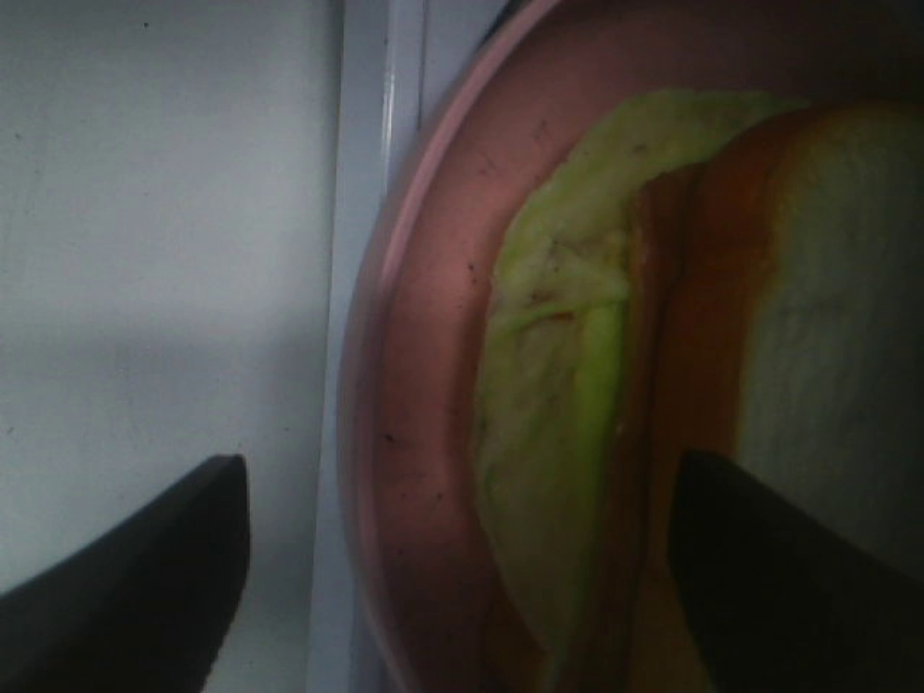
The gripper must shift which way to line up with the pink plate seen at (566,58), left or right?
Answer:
Right
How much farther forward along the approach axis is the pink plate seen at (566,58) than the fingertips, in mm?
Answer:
Roughly 72 mm
